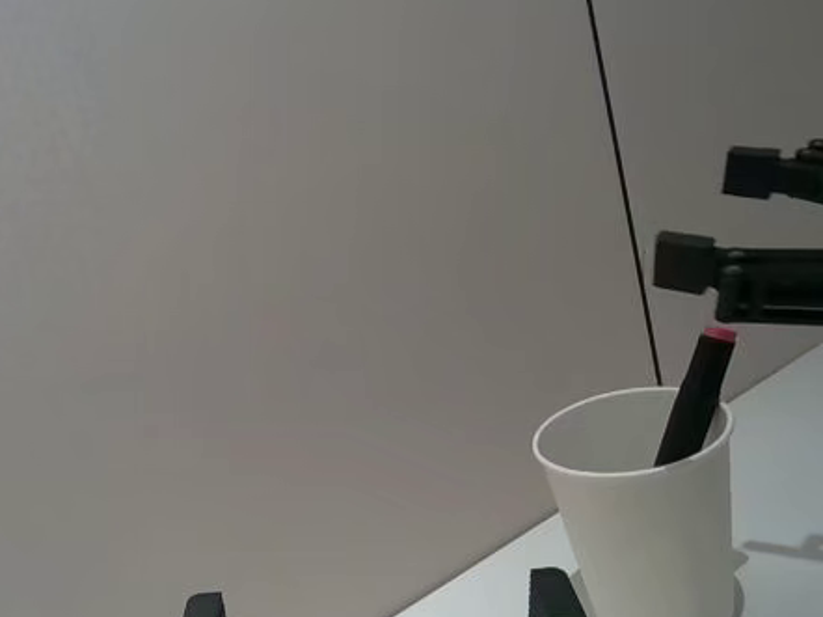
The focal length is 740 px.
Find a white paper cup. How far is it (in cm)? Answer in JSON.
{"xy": [650, 530], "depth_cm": 30.0}
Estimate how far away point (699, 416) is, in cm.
31.9
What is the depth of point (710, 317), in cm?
52.8
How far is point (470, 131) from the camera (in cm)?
41.7
